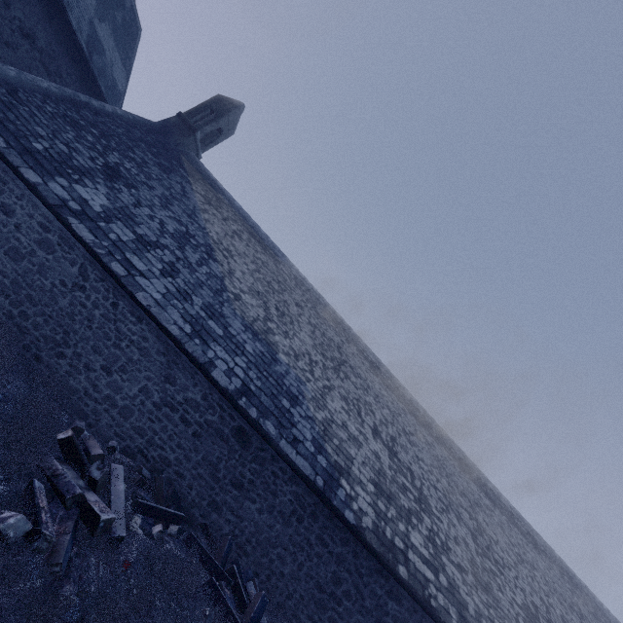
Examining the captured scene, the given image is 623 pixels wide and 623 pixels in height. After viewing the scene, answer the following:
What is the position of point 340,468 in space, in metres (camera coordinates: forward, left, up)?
(8.82, -0.81, -4.45)

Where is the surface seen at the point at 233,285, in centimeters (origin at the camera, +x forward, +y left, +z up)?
(1077, 271, 89)

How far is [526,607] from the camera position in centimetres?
1124

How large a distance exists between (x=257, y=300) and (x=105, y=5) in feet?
46.0

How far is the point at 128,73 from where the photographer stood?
1581 cm

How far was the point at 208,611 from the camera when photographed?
511 cm

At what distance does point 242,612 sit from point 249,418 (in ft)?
11.8

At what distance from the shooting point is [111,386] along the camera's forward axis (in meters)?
7.25

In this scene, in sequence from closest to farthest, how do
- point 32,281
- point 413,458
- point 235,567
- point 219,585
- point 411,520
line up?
point 219,585, point 235,567, point 32,281, point 411,520, point 413,458

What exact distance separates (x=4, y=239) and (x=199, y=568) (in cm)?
834

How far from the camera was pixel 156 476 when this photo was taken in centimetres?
687

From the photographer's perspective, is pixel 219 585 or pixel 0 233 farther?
pixel 0 233

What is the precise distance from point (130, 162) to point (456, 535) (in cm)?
1759

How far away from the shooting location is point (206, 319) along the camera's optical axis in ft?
28.8

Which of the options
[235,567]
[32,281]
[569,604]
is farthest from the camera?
[569,604]

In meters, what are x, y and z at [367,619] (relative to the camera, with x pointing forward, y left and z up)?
(7.68, -1.38, -7.60)

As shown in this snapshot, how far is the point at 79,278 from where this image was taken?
7.51 metres

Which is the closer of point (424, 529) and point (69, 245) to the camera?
point (69, 245)

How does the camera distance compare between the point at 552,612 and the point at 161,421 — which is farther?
the point at 552,612

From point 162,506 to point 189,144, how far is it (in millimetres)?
15302

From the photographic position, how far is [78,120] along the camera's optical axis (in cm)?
1046

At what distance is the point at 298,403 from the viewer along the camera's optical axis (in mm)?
9312

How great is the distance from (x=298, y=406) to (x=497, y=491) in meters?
14.1
